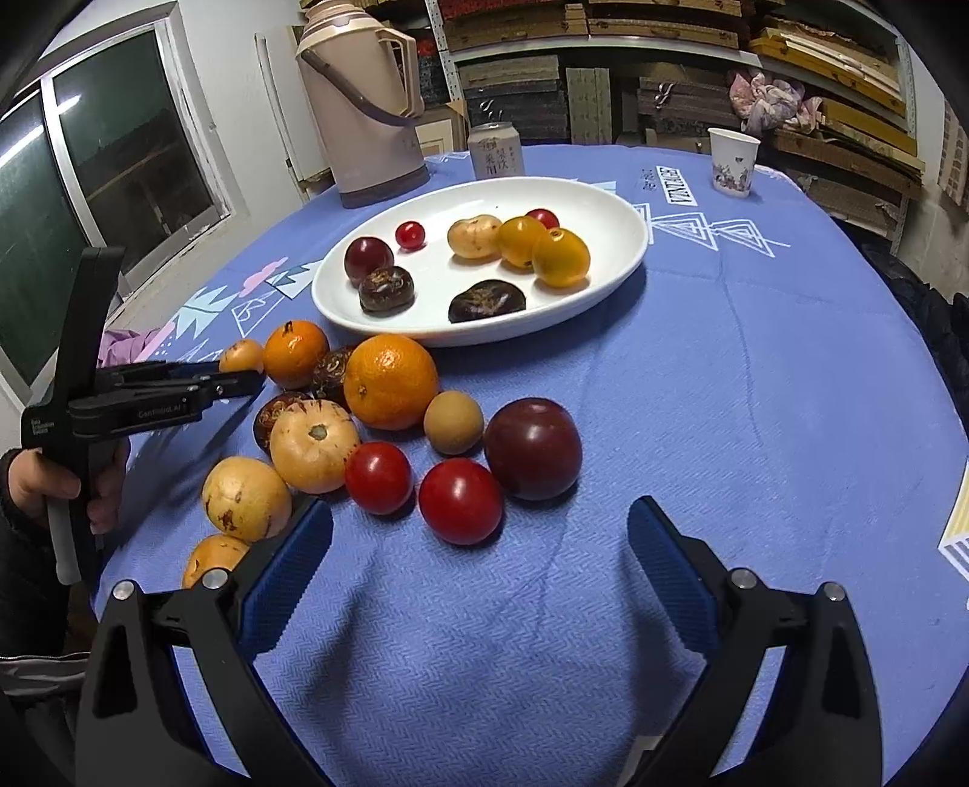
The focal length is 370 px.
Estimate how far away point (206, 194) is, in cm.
102.4
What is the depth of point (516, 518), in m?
0.145
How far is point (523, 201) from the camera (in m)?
0.333
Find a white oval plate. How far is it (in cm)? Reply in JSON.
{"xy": [613, 230], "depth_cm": 25.8}
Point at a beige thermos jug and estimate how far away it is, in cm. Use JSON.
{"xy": [361, 105], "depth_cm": 37.8}
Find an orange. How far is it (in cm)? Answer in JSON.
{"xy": [392, 375], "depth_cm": 16.1}
